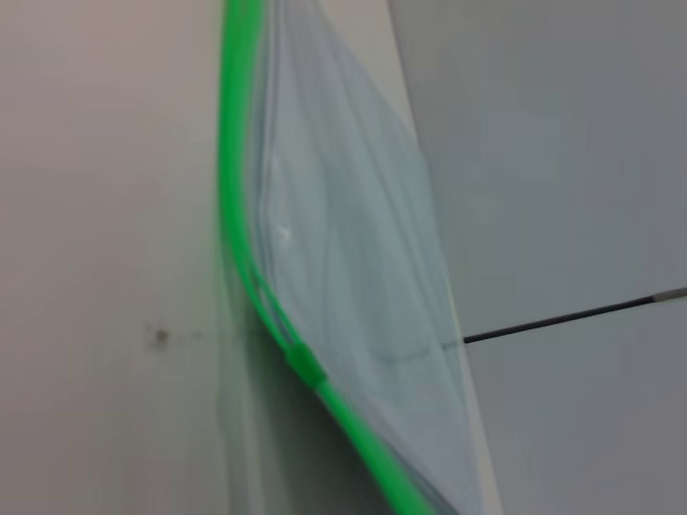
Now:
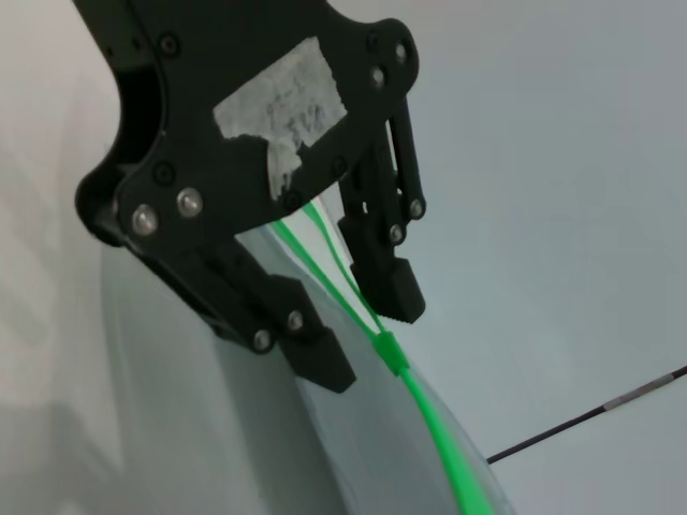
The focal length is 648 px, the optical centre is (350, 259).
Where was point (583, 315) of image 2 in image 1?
[661, 198]
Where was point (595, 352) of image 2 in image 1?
[663, 238]
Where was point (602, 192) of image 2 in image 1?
out of view
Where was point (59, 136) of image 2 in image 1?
out of view
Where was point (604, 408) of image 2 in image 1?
[656, 296]
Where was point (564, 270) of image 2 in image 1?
[653, 148]
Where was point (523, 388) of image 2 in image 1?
[570, 263]
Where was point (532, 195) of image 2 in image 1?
[640, 61]
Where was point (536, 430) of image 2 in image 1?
[572, 307]
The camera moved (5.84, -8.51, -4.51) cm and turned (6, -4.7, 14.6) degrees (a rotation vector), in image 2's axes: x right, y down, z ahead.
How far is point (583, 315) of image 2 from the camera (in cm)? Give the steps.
Match in image 1: (661, 198)
Lens distortion: small
Corrected for the turn = (661, 198) rotated by (-6, 4.7, -14.6) degrees = (707, 179)
Shift in y = 179 - 315 = -136 px
Pixels from centre = 179 - 259 = -80 px
Depth = (focal length * move down - pixels from centre * move ahead) / shift = (648 * (-8.51) - (-80) * (-4.51)) / (-136) = (-5514.48 - 360.8) / (-136) = -5875.28 / (-136) = 43.2 cm
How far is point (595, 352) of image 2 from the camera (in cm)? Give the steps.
Match in image 1: (663, 238)
Lens distortion: small
Corrected for the turn = (663, 238) rotated by (-6, 4.7, -14.6) degrees = (722, 217)
Shift in y = 217 - 352 = -135 px
Pixels from centre = 217 - 259 = -42 px
Depth = (focal length * move down - pixels from centre * move ahead) / shift = (648 * (-8.51) - (-42) * (-4.51)) / (-135) = (-5514.48 - 189.42) / (-135) = -5703.9 / (-135) = 42.3 cm
